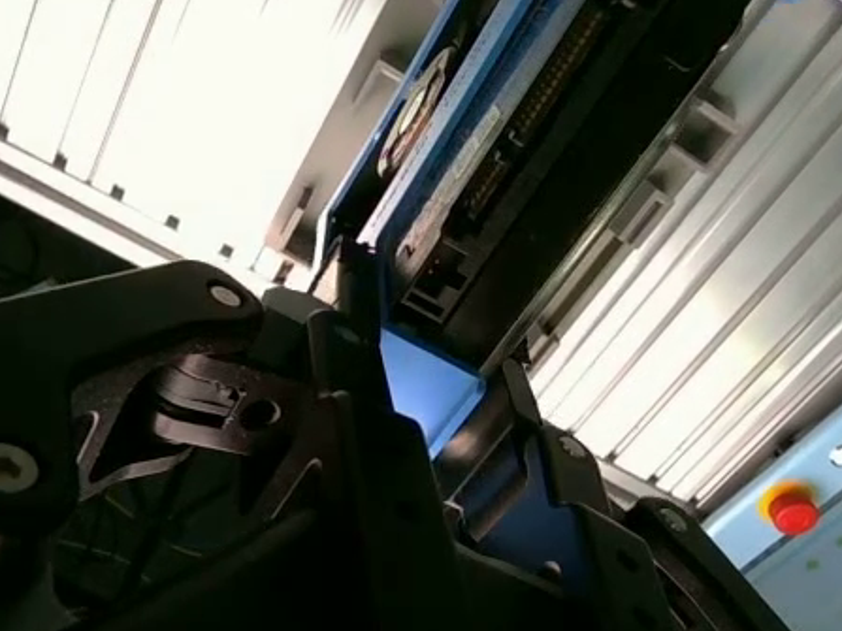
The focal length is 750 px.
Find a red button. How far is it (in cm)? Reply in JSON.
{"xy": [790, 511], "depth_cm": 50.4}
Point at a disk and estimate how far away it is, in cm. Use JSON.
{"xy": [503, 138], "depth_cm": 12.8}
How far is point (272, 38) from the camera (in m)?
0.43
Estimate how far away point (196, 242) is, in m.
0.49
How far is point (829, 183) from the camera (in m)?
0.45
